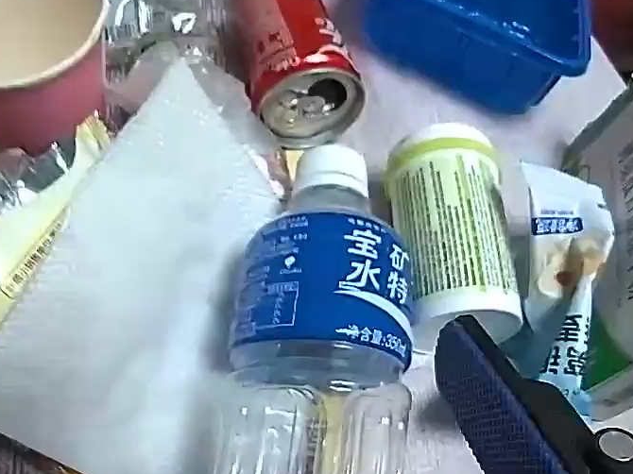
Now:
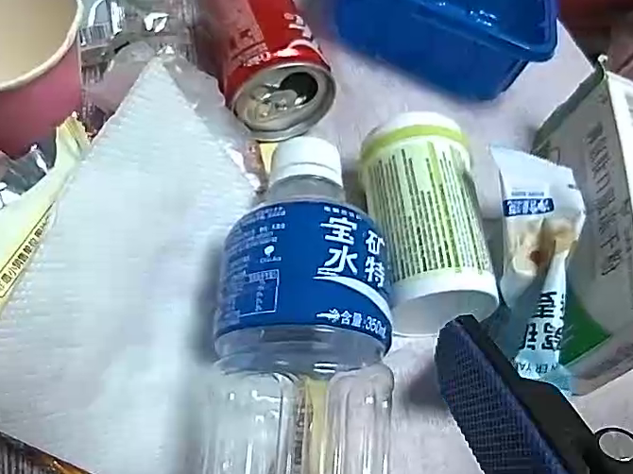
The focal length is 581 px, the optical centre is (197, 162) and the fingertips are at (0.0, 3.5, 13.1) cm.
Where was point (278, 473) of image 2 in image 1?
out of view
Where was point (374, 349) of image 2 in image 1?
[393, 368]
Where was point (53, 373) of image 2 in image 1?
[59, 379]
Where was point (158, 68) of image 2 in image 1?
[183, 69]
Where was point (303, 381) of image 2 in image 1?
[318, 397]
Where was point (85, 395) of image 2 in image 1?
[92, 402]
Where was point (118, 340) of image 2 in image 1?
[129, 348]
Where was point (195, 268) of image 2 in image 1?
[212, 276]
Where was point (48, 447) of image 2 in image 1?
[53, 452]
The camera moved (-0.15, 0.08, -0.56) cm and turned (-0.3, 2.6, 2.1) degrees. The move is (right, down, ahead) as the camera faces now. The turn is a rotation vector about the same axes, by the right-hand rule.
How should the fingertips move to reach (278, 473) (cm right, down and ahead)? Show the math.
In image 1: out of view, so can't triangulate
Estimated depth ≈ 14.5 cm
Right of the camera ≈ 2.3 cm
Down from the camera ≈ 8.7 cm
From the fingertips = (right, down, depth) - fingertips = (2.3, 8.7, 14.5) - (0.0, 3.5, 13.1) = (2.3, 5.2, 1.4) cm
Between the fingers? no
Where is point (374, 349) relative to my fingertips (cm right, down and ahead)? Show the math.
In image 1: (393, 368)
Lens distortion: too large to triangulate
Estimated depth ≈ 17.5 cm
Right of the camera ≈ 5.7 cm
Down from the camera ≈ 6.1 cm
From the fingertips = (right, down, depth) - fingertips = (5.7, 6.1, 17.5) - (0.0, 3.5, 13.1) = (5.7, 2.6, 4.4) cm
Between the fingers? no
